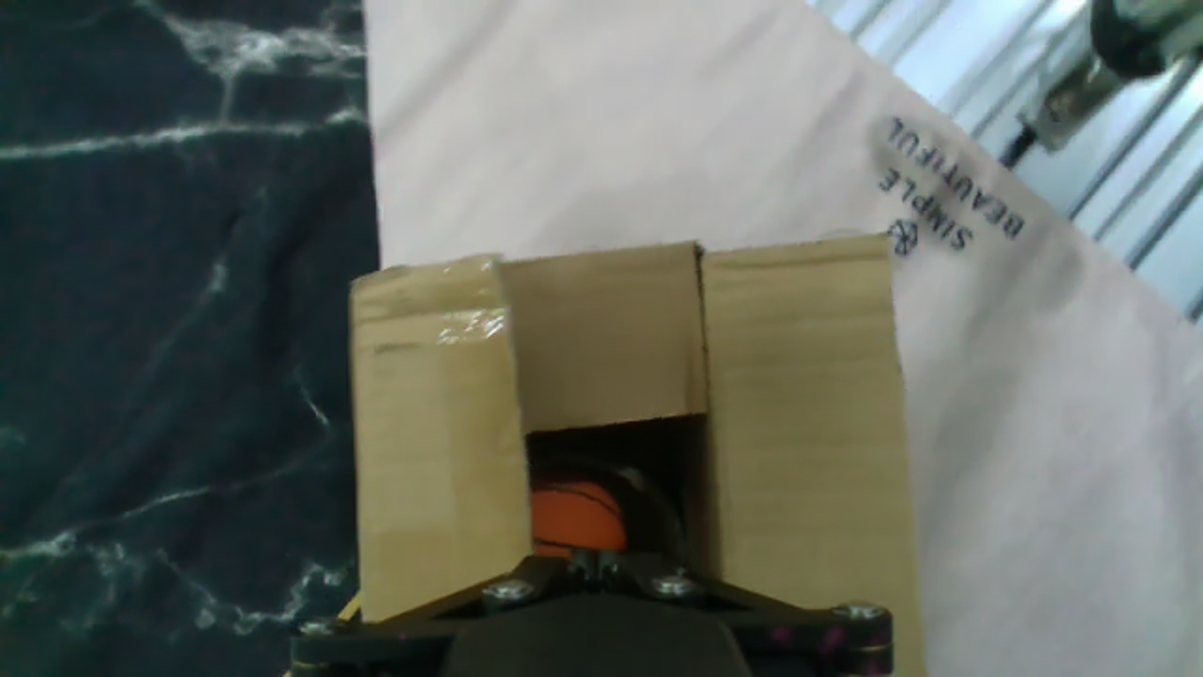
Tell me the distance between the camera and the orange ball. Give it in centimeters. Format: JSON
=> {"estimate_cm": 34.4}
